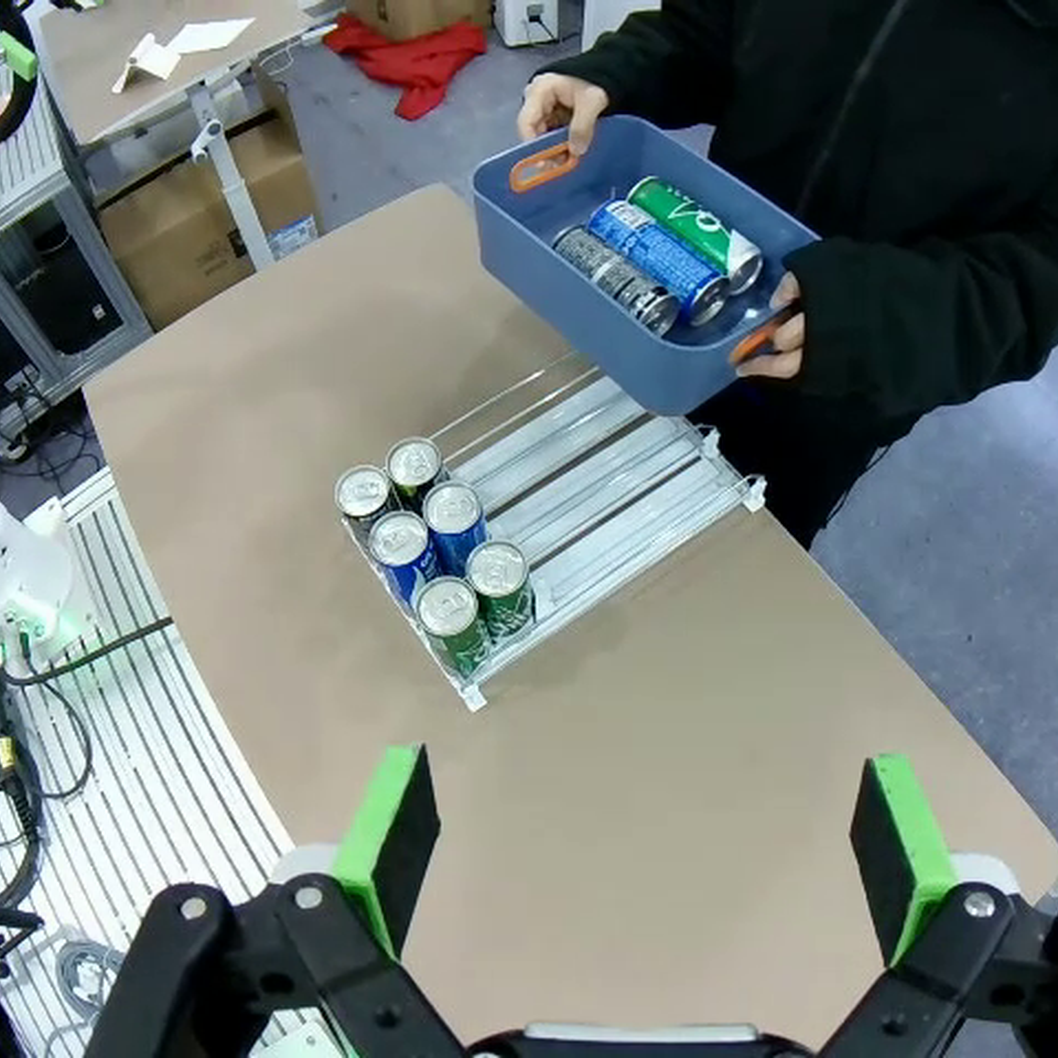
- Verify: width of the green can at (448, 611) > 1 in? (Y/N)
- Y
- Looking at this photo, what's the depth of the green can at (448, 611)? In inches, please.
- 25.0 in.
